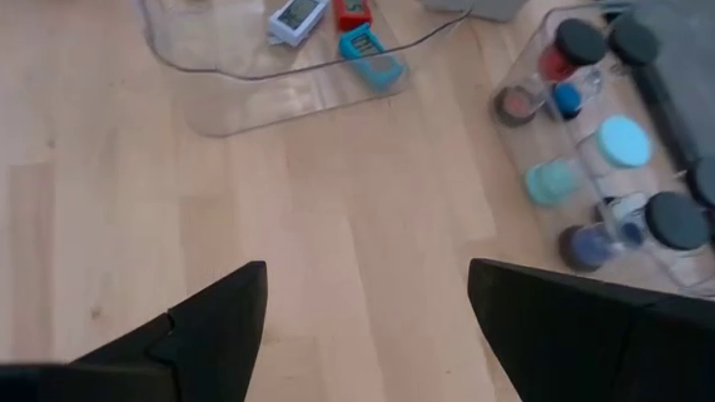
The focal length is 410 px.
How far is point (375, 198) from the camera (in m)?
0.37
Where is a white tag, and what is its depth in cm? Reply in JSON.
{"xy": [296, 14], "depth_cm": 40.3}
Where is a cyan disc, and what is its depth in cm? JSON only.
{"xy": [624, 142], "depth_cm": 31.7}
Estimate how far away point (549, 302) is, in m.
0.07
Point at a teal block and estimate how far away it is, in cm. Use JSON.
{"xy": [371, 54], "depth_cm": 40.7}
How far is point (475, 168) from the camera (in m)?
0.41
